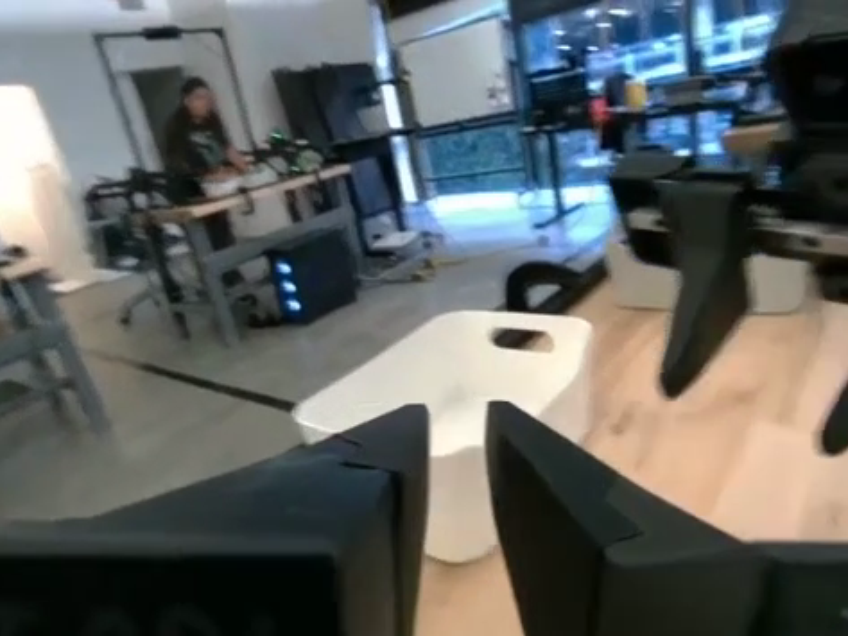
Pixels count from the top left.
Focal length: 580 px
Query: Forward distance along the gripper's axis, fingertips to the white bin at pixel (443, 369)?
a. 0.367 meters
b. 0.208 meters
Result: a
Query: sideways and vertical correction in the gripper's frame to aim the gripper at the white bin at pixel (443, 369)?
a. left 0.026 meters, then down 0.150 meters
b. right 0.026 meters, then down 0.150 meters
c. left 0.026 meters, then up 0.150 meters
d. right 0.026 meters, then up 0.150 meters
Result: b
